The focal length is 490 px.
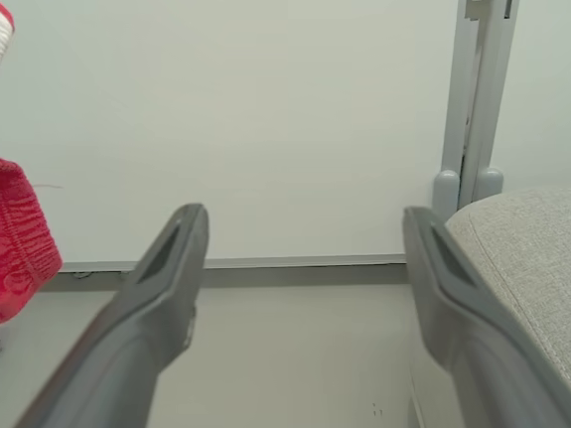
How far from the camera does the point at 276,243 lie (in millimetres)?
869

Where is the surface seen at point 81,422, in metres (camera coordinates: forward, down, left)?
(0.064, 0.028, 0.027)

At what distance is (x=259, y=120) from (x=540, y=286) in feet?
1.649

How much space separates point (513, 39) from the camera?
689 millimetres

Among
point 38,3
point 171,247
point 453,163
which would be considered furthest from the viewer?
point 453,163

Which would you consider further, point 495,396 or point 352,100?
point 352,100

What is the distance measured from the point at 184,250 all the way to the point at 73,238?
86.2 centimetres

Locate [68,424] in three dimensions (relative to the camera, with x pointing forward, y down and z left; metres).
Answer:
(0.063, 0.028, 0.029)

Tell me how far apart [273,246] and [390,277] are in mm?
249

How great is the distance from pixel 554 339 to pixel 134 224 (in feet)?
2.297

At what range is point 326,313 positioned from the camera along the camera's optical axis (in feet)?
2.863

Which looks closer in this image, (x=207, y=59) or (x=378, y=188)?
(x=207, y=59)

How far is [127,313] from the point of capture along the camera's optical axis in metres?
0.081

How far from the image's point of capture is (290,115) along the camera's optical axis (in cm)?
75.7

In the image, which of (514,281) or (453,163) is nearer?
(514,281)

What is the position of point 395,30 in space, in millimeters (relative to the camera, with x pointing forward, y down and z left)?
(693, -262, -156)

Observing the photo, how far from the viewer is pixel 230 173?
807 mm

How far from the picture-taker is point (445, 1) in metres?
0.671

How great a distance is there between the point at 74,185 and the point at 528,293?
719 millimetres

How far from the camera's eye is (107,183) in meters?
0.823

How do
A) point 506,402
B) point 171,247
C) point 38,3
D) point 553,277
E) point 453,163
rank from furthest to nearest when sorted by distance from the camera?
point 453,163 > point 38,3 > point 553,277 > point 171,247 > point 506,402

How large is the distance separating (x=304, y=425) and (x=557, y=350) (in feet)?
1.442

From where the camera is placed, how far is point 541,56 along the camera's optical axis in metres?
0.698
